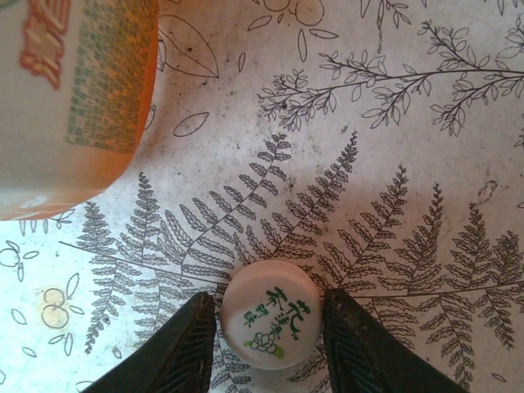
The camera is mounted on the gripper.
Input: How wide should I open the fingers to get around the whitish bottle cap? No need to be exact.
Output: Approximately 0.03 m
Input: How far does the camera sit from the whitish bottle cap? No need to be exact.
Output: Approximately 0.09 m
